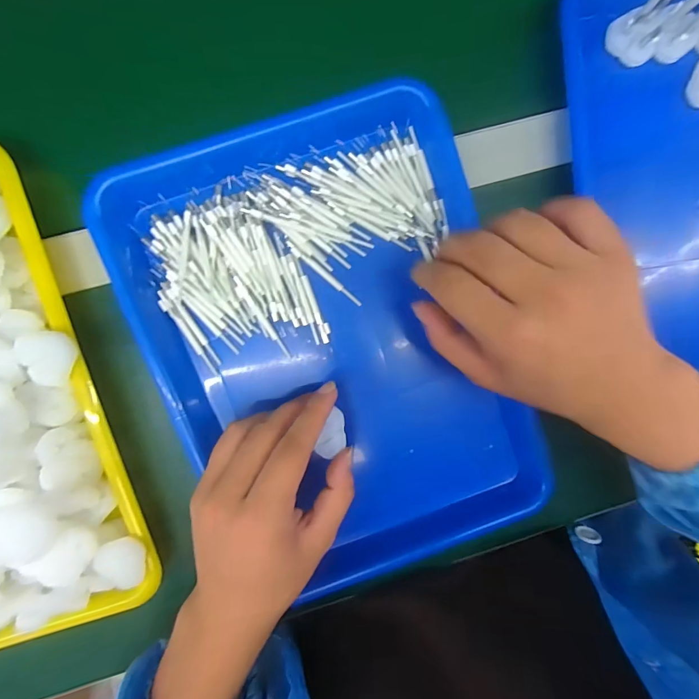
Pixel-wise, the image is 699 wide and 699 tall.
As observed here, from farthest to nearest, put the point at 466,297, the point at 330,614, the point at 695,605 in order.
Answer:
the point at 330,614
the point at 695,605
the point at 466,297

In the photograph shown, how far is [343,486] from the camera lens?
10.01 inches

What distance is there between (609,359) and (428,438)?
0.16m

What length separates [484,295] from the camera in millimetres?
198

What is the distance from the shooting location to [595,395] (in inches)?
8.21

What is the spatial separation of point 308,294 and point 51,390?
186mm

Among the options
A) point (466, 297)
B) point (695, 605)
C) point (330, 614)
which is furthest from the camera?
point (330, 614)

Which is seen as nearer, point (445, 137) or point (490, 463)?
point (445, 137)

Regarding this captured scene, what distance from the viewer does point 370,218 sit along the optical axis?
0.28 meters

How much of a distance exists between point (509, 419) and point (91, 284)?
335mm

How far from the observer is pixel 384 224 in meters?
0.28

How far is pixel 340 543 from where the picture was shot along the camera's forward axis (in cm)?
30.0

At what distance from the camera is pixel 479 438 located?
31.3 cm

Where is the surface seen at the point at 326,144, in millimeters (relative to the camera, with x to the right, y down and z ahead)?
(-15, -148, 279)

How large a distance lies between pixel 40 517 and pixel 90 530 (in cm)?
3.3

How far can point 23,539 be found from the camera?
0.851 ft

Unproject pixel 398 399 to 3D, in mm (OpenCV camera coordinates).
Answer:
(42, 43, 318)

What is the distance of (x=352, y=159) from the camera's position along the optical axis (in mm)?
280

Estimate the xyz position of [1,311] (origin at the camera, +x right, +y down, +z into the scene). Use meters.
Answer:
(-0.222, -0.024, 0.260)

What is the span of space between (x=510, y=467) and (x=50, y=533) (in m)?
0.33

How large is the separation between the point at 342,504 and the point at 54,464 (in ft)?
0.63

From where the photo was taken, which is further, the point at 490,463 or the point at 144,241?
the point at 490,463

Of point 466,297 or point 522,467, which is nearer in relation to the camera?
point 466,297
